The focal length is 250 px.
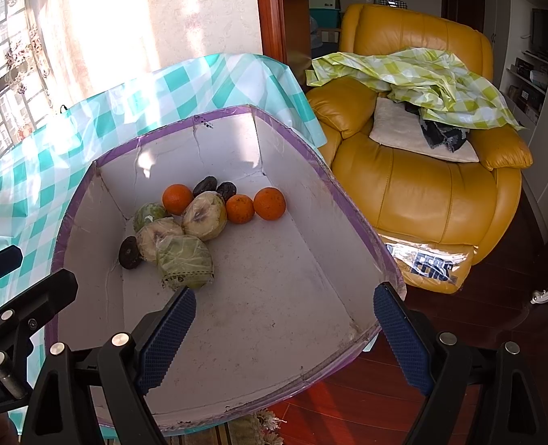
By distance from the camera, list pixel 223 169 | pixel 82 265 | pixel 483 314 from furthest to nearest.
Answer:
pixel 483 314 > pixel 223 169 > pixel 82 265

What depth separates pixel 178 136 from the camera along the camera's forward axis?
0.312 m

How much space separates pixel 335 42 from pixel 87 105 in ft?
12.178

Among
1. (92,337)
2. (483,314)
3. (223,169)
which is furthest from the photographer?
(483,314)

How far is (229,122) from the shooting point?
0.319 meters

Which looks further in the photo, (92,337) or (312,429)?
(312,429)

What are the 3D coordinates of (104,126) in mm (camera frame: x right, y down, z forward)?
(-439, -245, 497)

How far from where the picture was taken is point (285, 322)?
22.6 cm

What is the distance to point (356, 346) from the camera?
101 mm

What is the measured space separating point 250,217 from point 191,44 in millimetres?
780

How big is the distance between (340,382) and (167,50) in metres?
1.393

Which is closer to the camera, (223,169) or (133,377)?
(133,377)

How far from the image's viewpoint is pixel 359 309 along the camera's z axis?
0.646 feet

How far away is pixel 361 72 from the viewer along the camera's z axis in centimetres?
88.0

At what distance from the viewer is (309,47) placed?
2.444 ft

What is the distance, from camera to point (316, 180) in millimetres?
216

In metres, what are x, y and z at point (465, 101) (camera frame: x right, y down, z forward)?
(0.723, -0.465, 0.660)

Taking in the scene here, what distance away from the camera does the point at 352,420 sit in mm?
624

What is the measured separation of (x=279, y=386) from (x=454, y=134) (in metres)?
0.903

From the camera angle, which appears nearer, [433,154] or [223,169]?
[223,169]

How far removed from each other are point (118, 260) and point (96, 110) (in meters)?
0.463

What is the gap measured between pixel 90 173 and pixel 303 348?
32.2 centimetres

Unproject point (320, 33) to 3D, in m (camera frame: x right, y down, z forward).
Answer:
(0.666, -2.868, 2.934)
